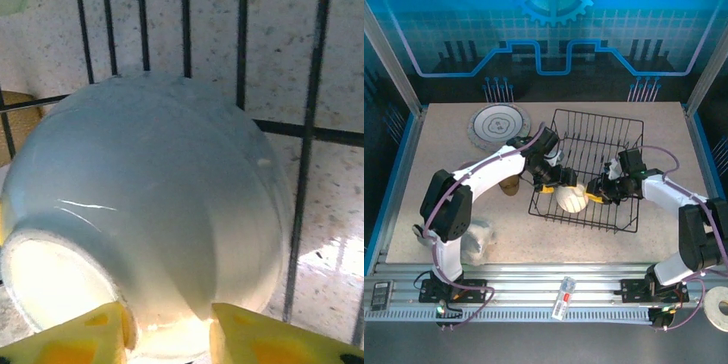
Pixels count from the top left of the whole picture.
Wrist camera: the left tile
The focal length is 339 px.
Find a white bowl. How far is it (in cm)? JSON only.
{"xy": [150, 191], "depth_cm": 9.3}
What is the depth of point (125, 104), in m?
0.102
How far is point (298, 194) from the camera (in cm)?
14.0
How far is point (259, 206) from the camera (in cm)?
10.9
